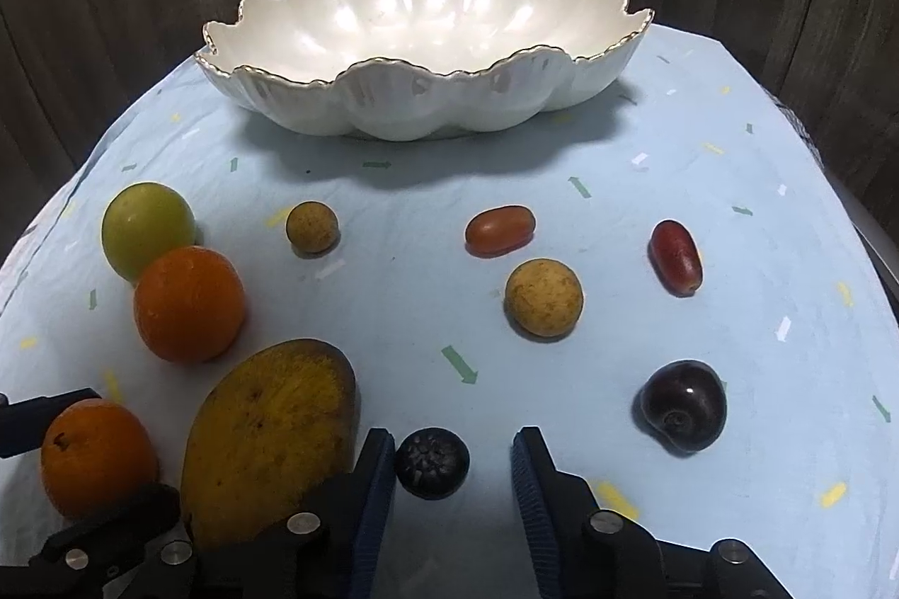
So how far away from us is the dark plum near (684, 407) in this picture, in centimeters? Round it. Around 12 centimeters.
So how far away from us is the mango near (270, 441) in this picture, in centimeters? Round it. Around 10 centimeters.
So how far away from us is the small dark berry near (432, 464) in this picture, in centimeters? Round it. Around 12 centimeters.
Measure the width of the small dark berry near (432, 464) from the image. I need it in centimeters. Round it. Around 2 centimeters.
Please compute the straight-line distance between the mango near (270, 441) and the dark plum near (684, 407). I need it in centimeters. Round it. Around 12 centimeters.
